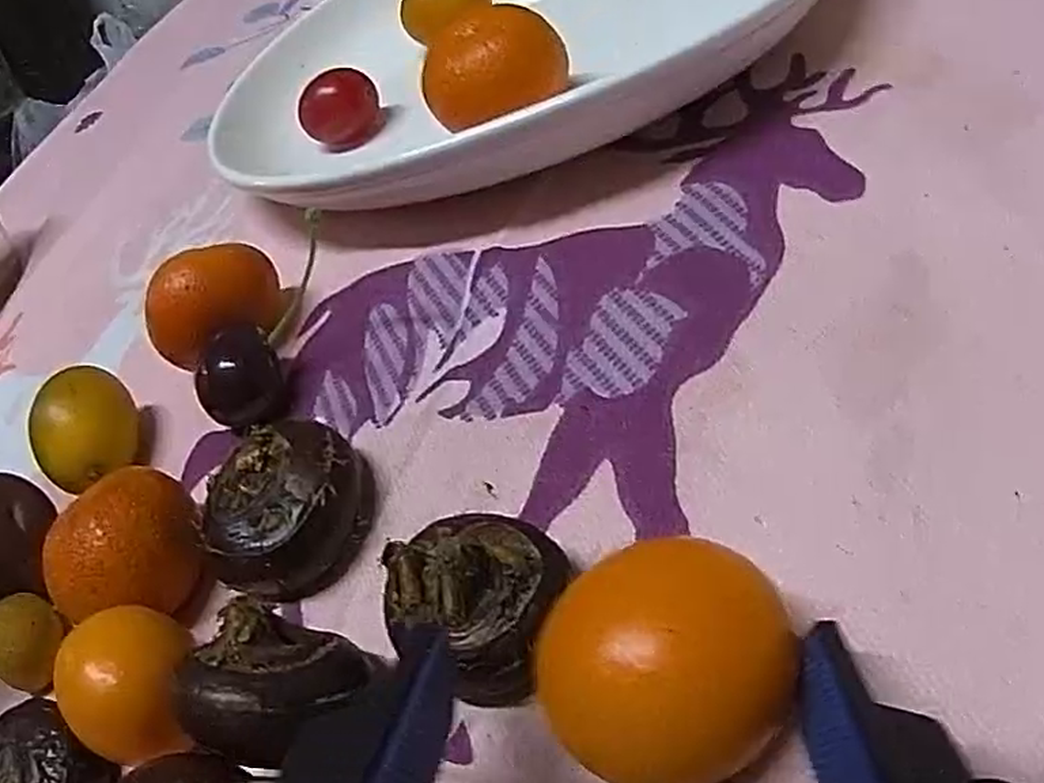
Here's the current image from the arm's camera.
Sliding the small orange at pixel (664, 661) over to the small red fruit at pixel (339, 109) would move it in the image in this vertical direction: up.
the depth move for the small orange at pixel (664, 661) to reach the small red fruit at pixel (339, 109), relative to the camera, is farther
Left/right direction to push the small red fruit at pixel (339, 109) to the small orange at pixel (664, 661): right.
